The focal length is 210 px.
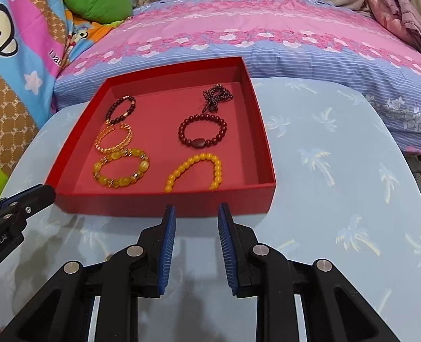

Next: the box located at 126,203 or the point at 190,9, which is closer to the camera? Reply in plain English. The box located at 126,203 is in front.
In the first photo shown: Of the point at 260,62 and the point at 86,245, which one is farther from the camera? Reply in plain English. The point at 260,62 is the more distant one.
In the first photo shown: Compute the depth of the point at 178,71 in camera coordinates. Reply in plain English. Depth: 12.5 in.
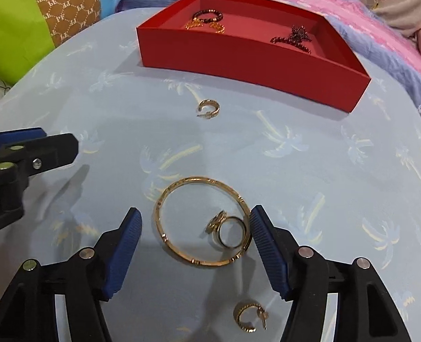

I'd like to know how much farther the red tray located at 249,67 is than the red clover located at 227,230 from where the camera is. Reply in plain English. My estimate is 2.2 in.
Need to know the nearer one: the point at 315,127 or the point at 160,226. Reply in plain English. It looks like the point at 160,226 is nearer.
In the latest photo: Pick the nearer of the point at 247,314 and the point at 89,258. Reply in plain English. The point at 89,258 sits closer.
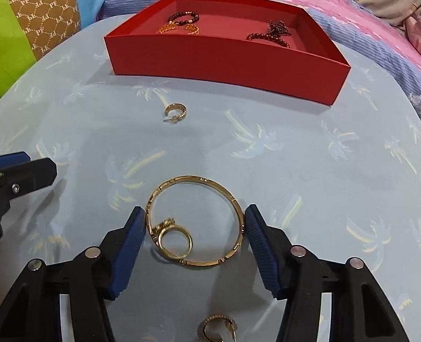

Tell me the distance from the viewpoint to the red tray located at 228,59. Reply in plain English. That's 6.6 in.
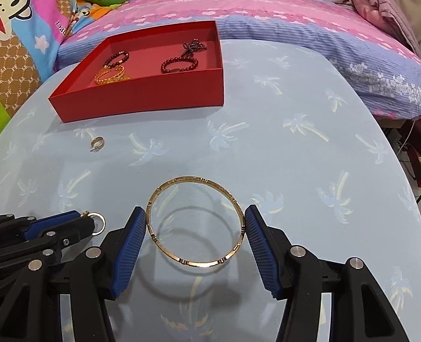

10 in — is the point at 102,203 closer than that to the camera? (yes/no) yes
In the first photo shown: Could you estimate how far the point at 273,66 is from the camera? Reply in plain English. 13.7 in, roughly.
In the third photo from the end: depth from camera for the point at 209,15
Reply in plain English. Estimated at 12.2 in.
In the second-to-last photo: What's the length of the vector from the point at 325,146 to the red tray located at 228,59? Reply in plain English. I get 4.4 in.
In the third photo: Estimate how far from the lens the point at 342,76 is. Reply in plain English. I'd say 6.0 in.
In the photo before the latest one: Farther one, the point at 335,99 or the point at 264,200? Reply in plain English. That would be the point at 335,99.
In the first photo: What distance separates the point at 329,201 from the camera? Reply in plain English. Looks like 7.5 in.
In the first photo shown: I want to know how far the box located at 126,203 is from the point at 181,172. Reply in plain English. roughly 2.9 in
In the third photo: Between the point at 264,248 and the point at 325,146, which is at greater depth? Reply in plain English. Looks like the point at 325,146.
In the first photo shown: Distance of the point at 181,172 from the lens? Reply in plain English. Depth: 9.2 in.
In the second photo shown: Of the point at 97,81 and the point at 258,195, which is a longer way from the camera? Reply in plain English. The point at 97,81 is further.
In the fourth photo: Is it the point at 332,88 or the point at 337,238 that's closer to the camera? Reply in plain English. The point at 337,238 is closest.
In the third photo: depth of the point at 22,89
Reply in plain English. It's roughly 7.7 in from the lens.
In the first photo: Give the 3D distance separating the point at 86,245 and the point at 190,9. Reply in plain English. 32.7 in or so.
